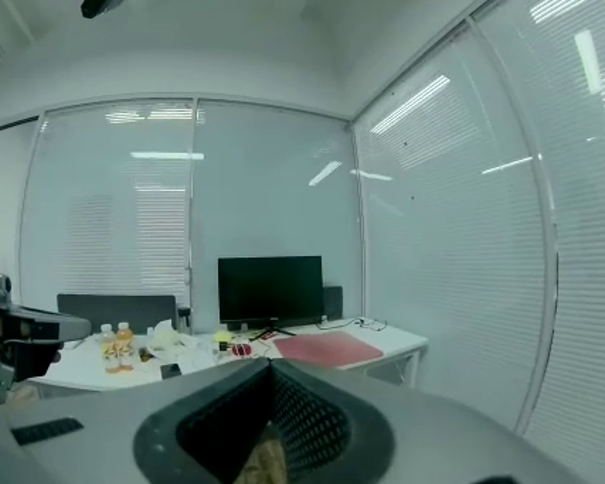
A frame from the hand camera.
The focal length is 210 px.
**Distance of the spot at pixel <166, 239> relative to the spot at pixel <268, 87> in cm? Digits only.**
142.3

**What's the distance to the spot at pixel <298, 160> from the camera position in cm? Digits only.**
154.5

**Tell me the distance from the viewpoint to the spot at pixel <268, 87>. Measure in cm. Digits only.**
152.5

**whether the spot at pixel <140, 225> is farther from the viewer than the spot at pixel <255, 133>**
No.

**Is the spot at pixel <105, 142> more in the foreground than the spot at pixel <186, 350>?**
No.

